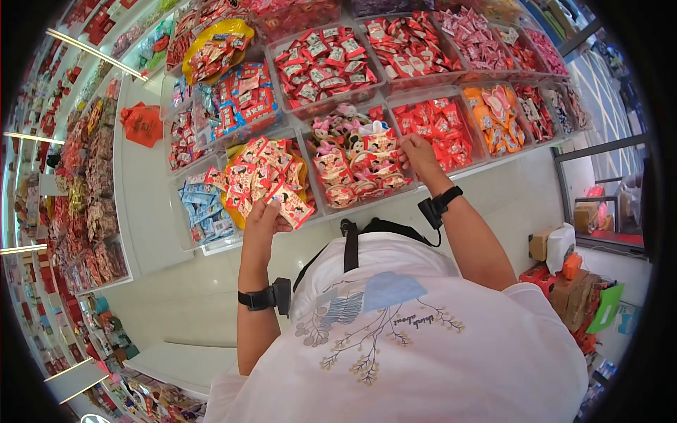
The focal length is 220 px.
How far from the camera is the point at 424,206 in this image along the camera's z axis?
440 millimetres

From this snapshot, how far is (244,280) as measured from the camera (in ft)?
1.163

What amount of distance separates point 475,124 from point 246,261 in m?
0.676

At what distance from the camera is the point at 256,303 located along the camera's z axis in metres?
0.351

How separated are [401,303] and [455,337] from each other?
0.071 metres

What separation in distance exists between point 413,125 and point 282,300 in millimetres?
565

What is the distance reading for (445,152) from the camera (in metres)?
0.576

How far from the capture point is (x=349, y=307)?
225 millimetres

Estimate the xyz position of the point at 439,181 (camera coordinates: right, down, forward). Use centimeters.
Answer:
(22.6, -5.7, 39.1)

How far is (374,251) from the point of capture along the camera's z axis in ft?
1.223

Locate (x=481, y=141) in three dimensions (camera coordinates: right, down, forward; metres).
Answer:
(0.446, -0.197, 0.481)

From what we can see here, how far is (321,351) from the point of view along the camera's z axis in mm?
169

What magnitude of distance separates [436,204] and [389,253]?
14.8 centimetres

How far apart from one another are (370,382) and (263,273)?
29.3 centimetres

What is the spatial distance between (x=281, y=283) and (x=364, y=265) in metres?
0.153

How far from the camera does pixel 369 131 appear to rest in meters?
0.533

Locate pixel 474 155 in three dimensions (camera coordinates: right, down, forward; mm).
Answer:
(467, -170, 552)

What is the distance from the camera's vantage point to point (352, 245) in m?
0.404
